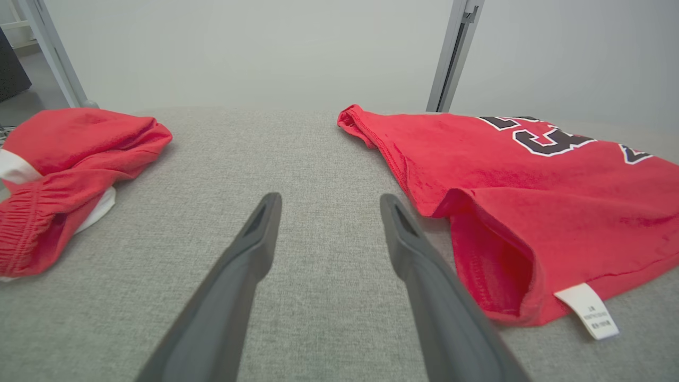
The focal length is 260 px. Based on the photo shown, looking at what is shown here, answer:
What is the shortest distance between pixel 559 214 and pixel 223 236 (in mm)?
247

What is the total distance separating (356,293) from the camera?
16.1cm

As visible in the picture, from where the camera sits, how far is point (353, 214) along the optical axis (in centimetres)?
21.0

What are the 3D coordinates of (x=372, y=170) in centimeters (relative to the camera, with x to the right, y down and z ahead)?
(3.4, -1.4, 25.8)

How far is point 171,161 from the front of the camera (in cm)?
27.0

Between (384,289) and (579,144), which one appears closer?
(384,289)

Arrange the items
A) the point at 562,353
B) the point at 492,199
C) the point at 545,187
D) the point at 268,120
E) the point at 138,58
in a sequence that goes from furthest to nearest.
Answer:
the point at 138,58 → the point at 268,120 → the point at 545,187 → the point at 492,199 → the point at 562,353

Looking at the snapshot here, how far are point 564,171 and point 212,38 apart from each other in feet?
2.393

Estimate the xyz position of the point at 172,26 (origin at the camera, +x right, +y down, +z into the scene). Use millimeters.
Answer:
(-399, -379, 605)

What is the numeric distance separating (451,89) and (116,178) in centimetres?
72.0

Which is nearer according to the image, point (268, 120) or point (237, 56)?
point (268, 120)

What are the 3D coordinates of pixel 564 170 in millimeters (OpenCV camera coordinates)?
(195, -12, 217)

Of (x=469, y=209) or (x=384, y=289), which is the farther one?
(x=469, y=209)

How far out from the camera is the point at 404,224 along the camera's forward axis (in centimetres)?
8.8

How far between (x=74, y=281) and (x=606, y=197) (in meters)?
0.396

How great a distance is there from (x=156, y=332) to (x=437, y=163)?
23.8 centimetres

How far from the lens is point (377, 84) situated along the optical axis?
67.8cm

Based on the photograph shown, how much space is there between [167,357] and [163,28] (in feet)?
2.605

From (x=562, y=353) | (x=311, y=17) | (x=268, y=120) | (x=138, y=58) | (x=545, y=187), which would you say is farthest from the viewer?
(x=138, y=58)

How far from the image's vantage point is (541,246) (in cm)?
17.4

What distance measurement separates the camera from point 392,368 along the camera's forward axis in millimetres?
133

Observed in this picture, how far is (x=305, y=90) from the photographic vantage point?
2.286 feet

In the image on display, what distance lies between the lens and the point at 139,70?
675 mm
